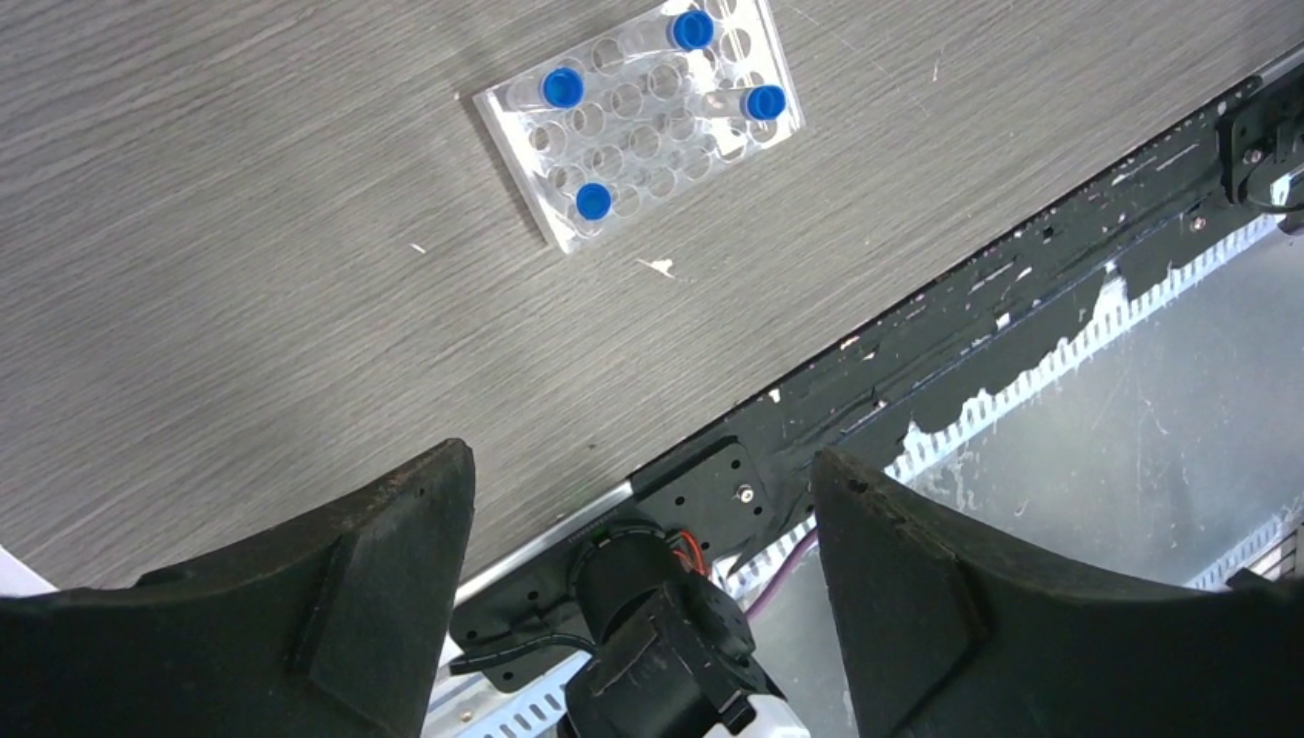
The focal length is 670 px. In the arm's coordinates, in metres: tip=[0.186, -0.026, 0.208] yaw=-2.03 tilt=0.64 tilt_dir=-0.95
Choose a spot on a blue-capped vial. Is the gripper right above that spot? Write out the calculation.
Blue-capped vial: at (681, 31)
Where the gripper would land: (512, 289)
Error right in the picture: about 0.053 m
Error up in the picture: about 0.104 m
Picture right, in the arm's axes = (cos(yaw), sin(yaw)) = (cos(-2.03), sin(-2.03)) = (-0.443, -0.896)
Picture up, in the arm's axes = (-sin(yaw), cos(yaw)) = (0.896, -0.443)
Move = error right * picture right + error up * picture up = 0.053 * (-0.443, -0.896) + 0.104 * (0.896, -0.443) = (0.070, -0.094) m
New position = tip + move = (0.186, -0.026) + (0.070, -0.094) = (0.256, -0.120) m
Distance to move = sqrt(0.070^2 + (-0.094)^2) = 0.117 m
Lined up (within 0.02 m)? 0.117 >= 0.02, so no
